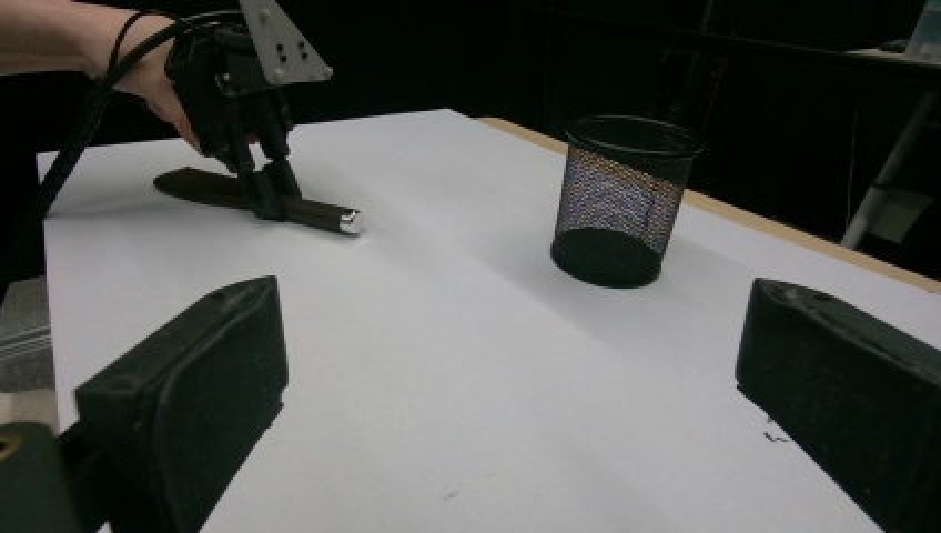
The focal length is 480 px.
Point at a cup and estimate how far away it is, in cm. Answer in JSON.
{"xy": [631, 152], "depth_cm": 29.0}
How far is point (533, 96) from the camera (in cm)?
138.9
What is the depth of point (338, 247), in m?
0.364
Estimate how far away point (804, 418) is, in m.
0.078
